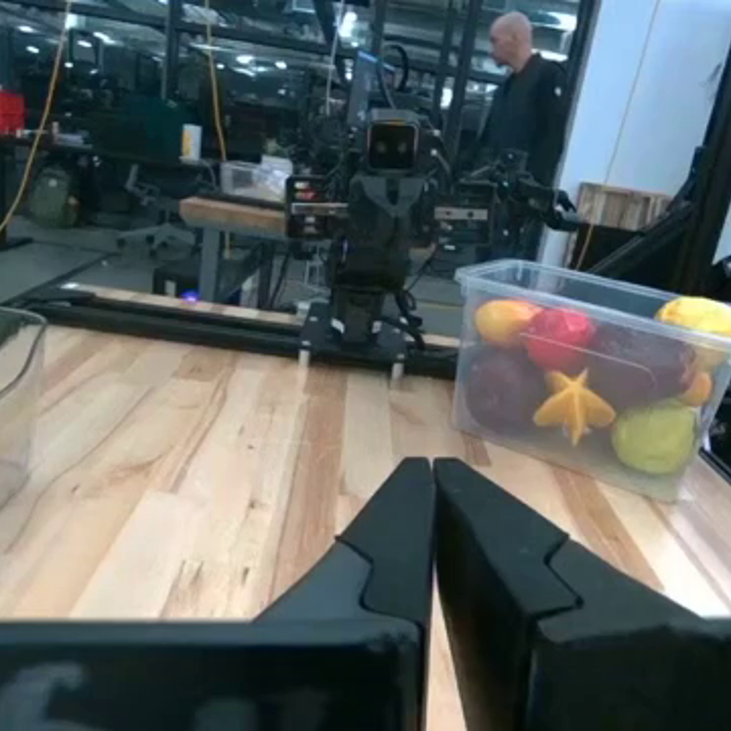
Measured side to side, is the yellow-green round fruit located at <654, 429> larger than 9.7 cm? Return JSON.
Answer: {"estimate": false}
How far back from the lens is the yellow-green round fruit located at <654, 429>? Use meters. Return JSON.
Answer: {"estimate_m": 0.549}
